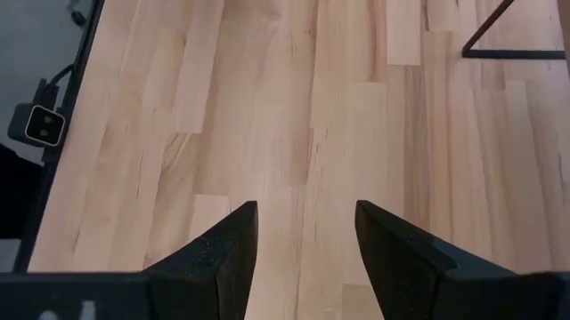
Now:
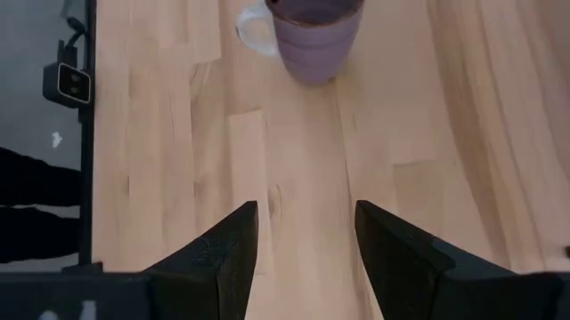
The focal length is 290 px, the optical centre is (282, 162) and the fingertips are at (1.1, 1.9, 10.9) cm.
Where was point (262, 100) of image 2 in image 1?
[230, 187]
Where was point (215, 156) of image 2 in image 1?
[172, 236]
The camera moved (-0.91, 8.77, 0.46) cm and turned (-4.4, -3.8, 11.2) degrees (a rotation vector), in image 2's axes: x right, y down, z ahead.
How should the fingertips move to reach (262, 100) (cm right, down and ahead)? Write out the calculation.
In image 1: (230, 187)
Lens distortion: small
Without the rotation = (230, 187) rotated by (4.4, 3.8, -11.2) degrees = (253, 172)
Disparity in y = 172 − 100 = 72 px
Pixels from centre = 172 − 162 = 10 px
Depth = (focal length × move down − pixels from centre × move ahead) ÷ disparity = (290 × 8.77 − 10 × 0.46) ÷ 72 = (2543.3 − 4.6) ÷ 72 = 2538.7 ÷ 72 = 35.3 cm
Right of the camera = (x − centre x) × depth ÷ focal length = (262 − 282) × 35.3 ÷ 290 = -2.4 cm
Down from the camera = (y − centre y) × depth ÷ focal length = (100 − 162) × 35.3 ÷ 290 = -7.5 cm
Offset = (right, down, depth) − fingertips = (-2.4, -7.5, 35.3) − (1.1, 1.9, 10.9) = (-3.5, -9.4, 24.4) cm
If I closed now, would that point be between the fingertips? no
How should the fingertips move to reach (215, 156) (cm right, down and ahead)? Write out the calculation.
In image 1: (172, 236)
Lens distortion: small
Without the rotation = (172, 236) rotated by (4.4, 3.8, -11.2) degrees = (209, 229)
Disparity in y = 229 − 156 = 73 px
Pixels from centre = 229 − 162 = 67 px
Depth = (focal length × move down − pixels from centre × move ahead) ÷ disparity = (290 × 8.77 − 67 × 0.46) ÷ 73 = (2543.3 − 30.82) ÷ 73 = 2512.48 ÷ 73 = 34.4 cm
Right of the camera = (x − centre x) × depth ÷ focal length = (215 − 282) × 34.4 ÷ 290 = -7.9 cm
Down from the camera = (y − centre y) × depth ÷ focal length = (156 − 162) × 34.4 ÷ 290 = -0.7 cm
Offset = (right, down, depth) − fingertips = (-7.9, -0.7, 34.4) − (1.1, 1.9, 10.9) = (-9.0, -2.6, 23.5) cm
If I closed now, would that point be between the fingertips? no
